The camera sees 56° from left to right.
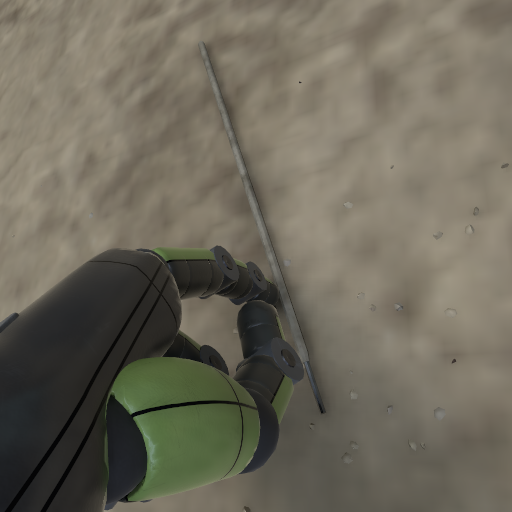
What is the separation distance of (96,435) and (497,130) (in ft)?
0.614

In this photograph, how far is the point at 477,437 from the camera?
165 mm

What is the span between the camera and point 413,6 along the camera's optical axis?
0.238 m

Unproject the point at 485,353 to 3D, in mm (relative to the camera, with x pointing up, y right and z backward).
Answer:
(-35, 82, -172)

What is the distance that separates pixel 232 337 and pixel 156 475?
0.139 metres

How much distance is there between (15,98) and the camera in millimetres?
454

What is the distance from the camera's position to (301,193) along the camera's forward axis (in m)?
0.238

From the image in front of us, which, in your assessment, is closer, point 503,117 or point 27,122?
point 503,117

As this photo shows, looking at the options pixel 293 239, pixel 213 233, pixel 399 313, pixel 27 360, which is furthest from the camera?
pixel 213 233

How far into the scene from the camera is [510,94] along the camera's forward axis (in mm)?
197

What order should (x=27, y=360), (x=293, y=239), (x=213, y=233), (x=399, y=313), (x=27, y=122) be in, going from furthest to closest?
(x=27, y=122)
(x=213, y=233)
(x=293, y=239)
(x=399, y=313)
(x=27, y=360)

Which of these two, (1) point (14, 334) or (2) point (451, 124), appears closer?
(1) point (14, 334)

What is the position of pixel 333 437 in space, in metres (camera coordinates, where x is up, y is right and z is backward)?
(-0.072, 0.031, -0.191)

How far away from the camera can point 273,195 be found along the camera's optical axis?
0.247 m

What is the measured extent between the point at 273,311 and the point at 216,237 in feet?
0.298

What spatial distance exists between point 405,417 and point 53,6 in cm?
49.8

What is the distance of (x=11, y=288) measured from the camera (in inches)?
13.85

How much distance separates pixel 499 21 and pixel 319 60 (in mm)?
88

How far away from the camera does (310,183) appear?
23.7 cm

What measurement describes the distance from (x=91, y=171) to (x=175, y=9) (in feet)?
0.442

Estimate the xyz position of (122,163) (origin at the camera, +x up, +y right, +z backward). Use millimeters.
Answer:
(63, -91, -328)

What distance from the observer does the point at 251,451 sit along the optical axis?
0.392ft

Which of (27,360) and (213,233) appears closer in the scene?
(27,360)
